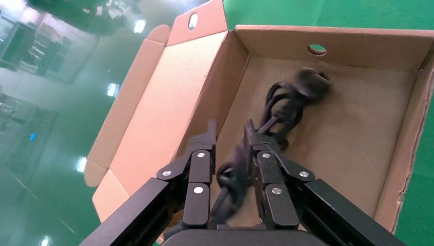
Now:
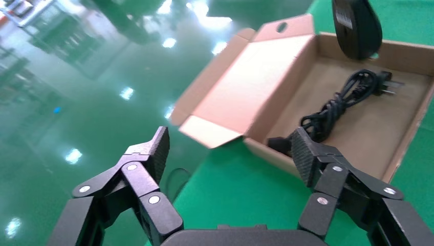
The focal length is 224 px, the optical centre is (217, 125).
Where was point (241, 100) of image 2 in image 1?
[153, 149]
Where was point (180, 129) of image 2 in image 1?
[93, 196]
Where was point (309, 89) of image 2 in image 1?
[242, 112]
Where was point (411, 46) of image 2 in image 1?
[368, 34]
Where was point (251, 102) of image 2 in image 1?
[161, 154]
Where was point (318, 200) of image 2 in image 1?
on the gripper
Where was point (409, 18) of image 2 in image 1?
out of view
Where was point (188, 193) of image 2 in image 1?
out of view
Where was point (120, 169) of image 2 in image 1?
on the gripper
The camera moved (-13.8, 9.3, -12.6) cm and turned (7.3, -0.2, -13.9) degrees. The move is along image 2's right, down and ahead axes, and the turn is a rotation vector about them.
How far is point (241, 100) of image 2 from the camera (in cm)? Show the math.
Same point in image 1: (153, 149)
Lens distortion: small
Corrected for the turn = (153, 149) rotated by (-7.3, 0.2, 13.9) degrees = (145, 162)
Parallax in x = 145 − 241 = -96 px
Pixels from centre = 145 − 217 = -72 px
Depth = (focal length × move right − pixels from centre × move ahead) ÷ parallax = (224 × (-13.8) − (-72) × (-12.6)) ÷ (-96) = (-3091.2 − 907.2) ÷ (-96) = -3998.4 ÷ (-96) = 41.6 cm
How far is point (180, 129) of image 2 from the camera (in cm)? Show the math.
Same point in image 1: (93, 196)
Lens distortion: small
Corrected for the turn = (93, 196) rotated by (-7.3, 0.2, 13.9) degrees = (71, 195)
Parallax in x = 71 − 180 = -109 px
Pixels from centre = 71 − 217 = -146 px
Depth = (focal length × move right − pixels from centre × move ahead) ÷ parallax = (224 × (-13.8) − (-146) × (-12.6)) ÷ (-109) = (-3091.2 − 1839.6) ÷ (-109) = -4930.8 ÷ (-109) = 45.2 cm
